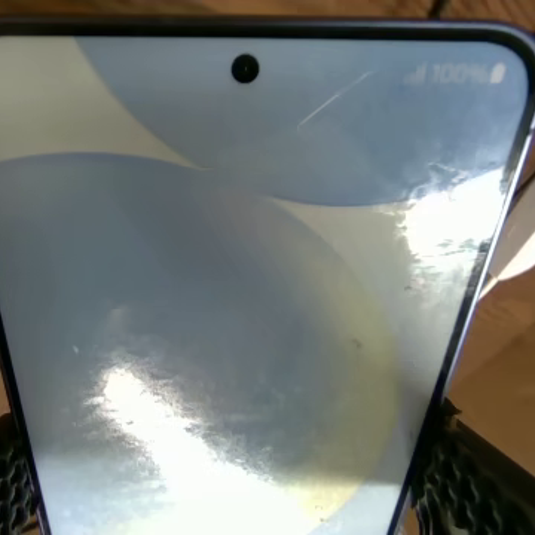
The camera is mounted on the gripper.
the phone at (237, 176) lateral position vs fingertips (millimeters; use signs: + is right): 6
